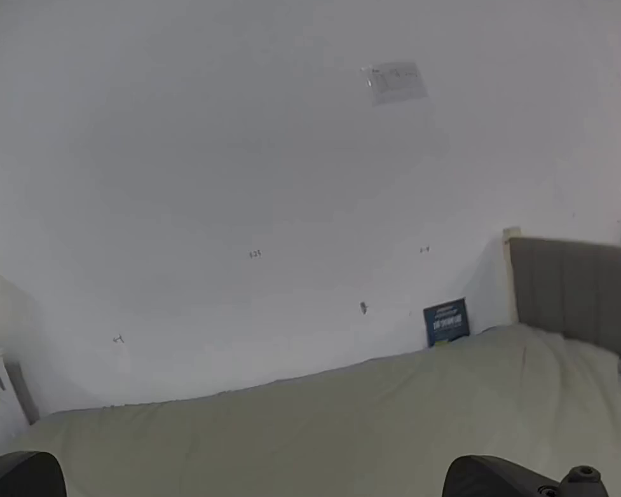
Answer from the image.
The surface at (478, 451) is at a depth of 0.60m.
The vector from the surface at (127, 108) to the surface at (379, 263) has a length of 1.15m.
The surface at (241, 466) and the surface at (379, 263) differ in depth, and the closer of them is the surface at (241, 466).
